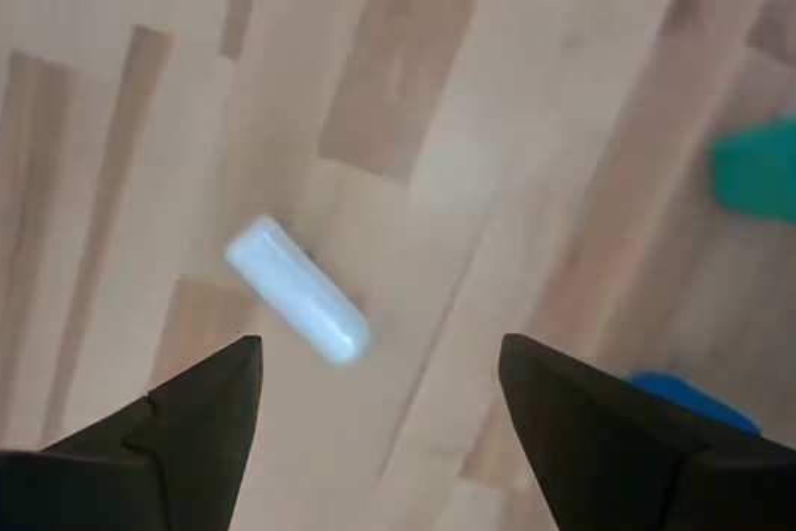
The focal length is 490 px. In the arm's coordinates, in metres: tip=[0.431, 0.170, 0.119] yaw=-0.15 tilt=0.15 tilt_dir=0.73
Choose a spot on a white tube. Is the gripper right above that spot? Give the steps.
White tube: at (298, 290)
Where the gripper would land: (333, 245)
Offset right in the picture ≈ -0.017 m
Offset up in the picture ≈ -0.016 m
Picture right, in the arm's axes = (cos(yaw), sin(yaw)) = (cos(-0.15), sin(-0.15)) = (0.989, -0.149)
Picture up, in the arm's axes = (-sin(yaw), cos(yaw)) = (0.149, 0.989)
Move = offset right · picture right + offset up · picture up = -0.017 · (0.989, -0.149) + (-0.016) · (0.149, 0.989) = (-0.019, -0.013) m
Target = tip + move = (0.431, 0.170) + (-0.019, -0.013) = (0.412, 0.157) m
Length of the move = √((-0.019)² + (-0.013)²) = 0.023 m
Lined up (within 0.02 m)? 0.023 ≥ 0.02, so no
